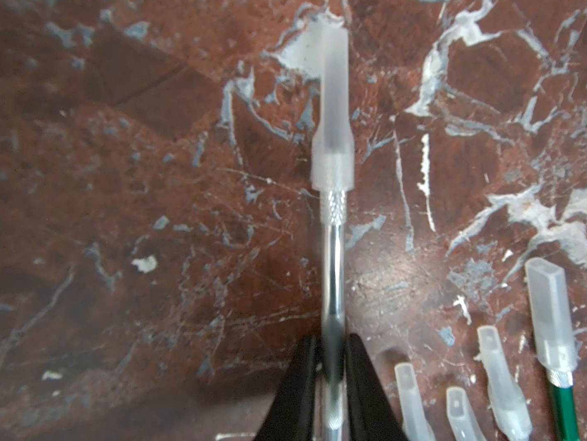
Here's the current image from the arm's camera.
the translucent protective cap seen at 554,339 longest dimension:
4.1 centimeters
